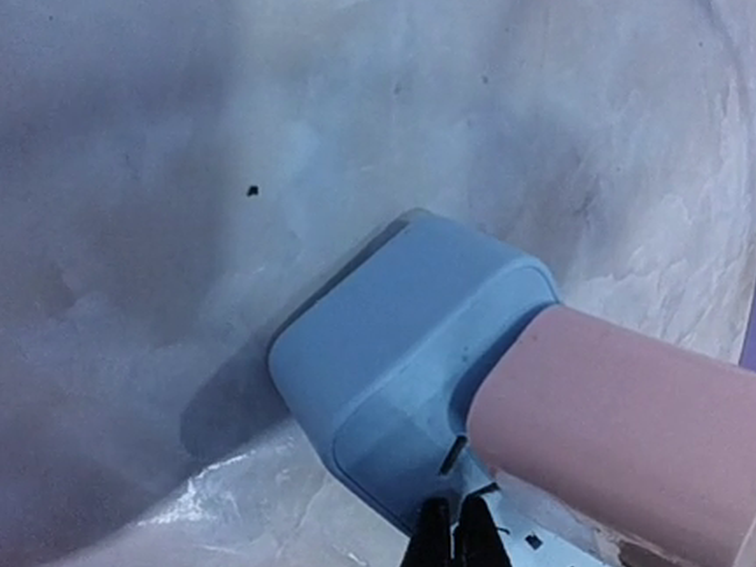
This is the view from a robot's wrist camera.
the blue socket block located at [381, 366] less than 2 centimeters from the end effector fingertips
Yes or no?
no
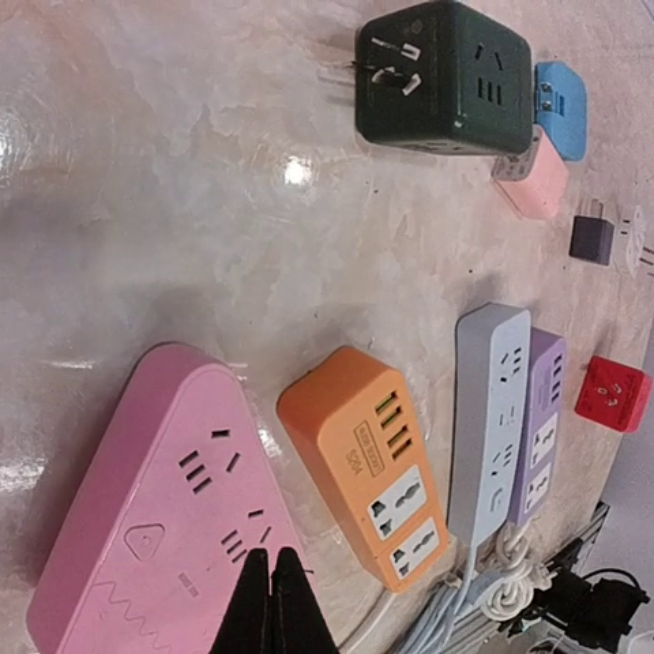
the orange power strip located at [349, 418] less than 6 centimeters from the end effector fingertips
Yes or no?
no
